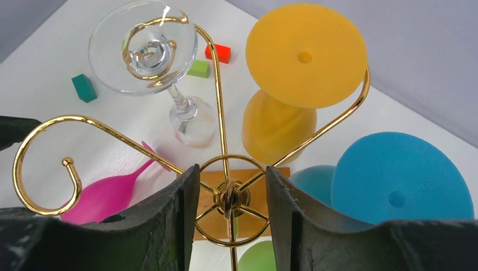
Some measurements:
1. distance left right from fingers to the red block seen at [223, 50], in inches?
1.1 inches to the left
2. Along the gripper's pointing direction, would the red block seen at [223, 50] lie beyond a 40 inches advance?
no
